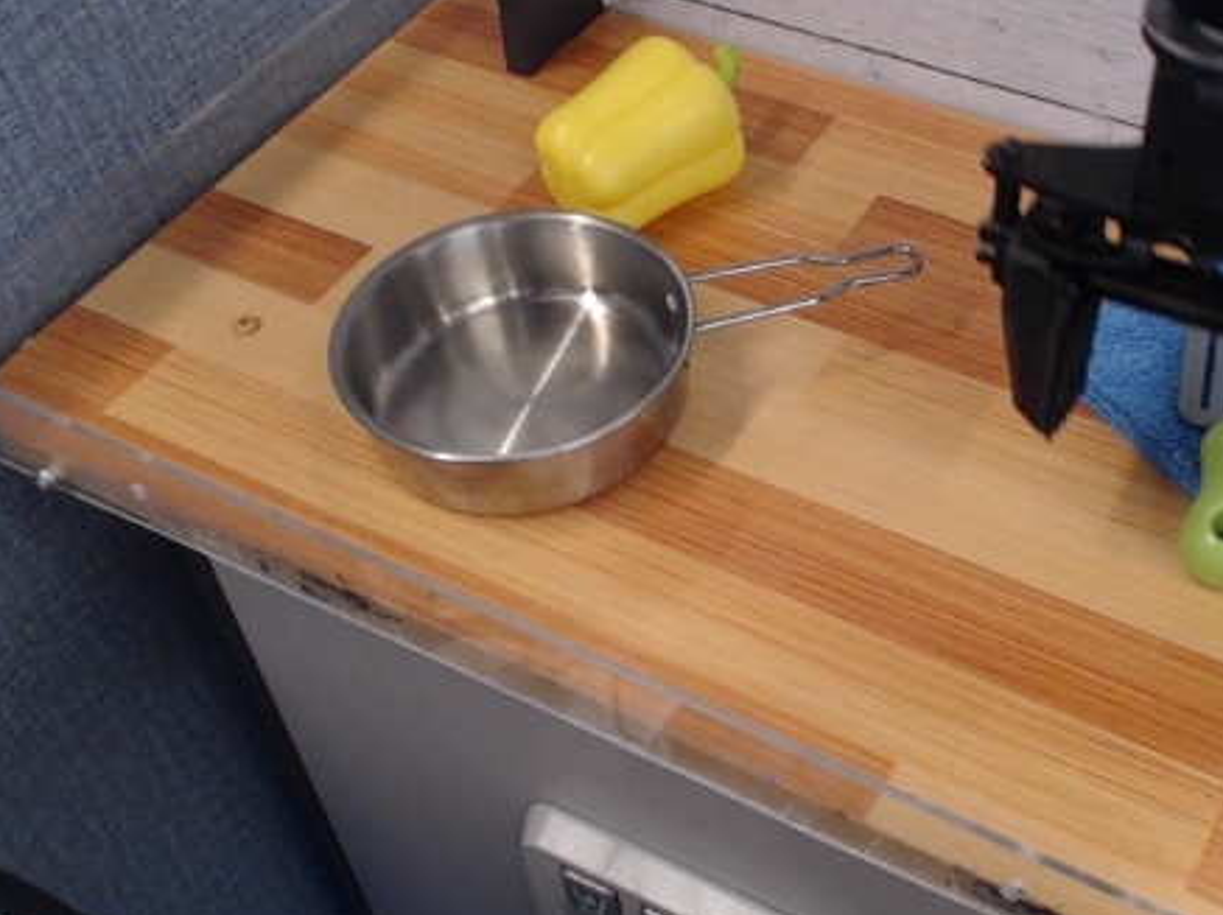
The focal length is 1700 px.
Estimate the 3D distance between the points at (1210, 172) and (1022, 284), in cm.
5.3
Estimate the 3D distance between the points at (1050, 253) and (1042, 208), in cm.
1.3
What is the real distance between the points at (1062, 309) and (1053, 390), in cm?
2.5
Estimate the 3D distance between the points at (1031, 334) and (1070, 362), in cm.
2.2
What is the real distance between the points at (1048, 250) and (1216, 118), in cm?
5.3
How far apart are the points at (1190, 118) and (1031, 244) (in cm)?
5.1
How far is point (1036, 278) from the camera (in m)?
0.38
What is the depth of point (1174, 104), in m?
0.34
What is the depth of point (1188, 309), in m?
0.38
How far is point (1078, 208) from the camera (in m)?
0.39
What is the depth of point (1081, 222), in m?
0.39
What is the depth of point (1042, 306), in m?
0.38
